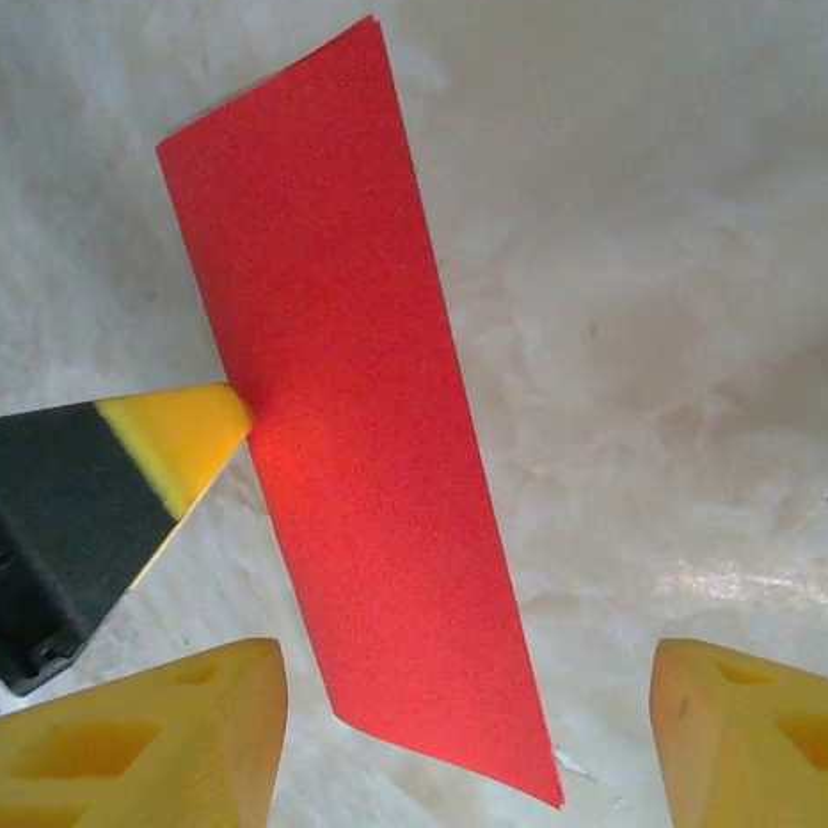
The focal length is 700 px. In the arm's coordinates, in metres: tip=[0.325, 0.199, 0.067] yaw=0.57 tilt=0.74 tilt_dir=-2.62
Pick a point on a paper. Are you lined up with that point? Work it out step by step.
Paper: pixel (361, 437)
Spot straight below the gripper: (670, 504)
Gap right in the image ≈ -0.088 m
Gap up in the image ≈ -0.014 m (measured parallel to the ground, though from here the point appears above the landing spot)
Image right, in the arm's axes = (cos(yaw), sin(yaw)) = (cos(0.57), sin(0.57)) = (0.842, 0.540)
Image up, in the arm's axes = (-sin(yaw), cos(yaw)) = (-0.540, 0.842)
Move = gap right * image right + gap up * image up = -0.088 * (0.842, 0.540) + (-0.014) * (-0.540, 0.842) = (-0.067, -0.059) m
New position = tip + move = (0.325, 0.199) + (-0.067, -0.059) = (0.258, 0.140) m
Distance to move = sqrt((-0.067)^2 + (-0.059)^2) = 0.089 m
Lined up (within 0.02 m)? 0.089 >= 0.02, so no
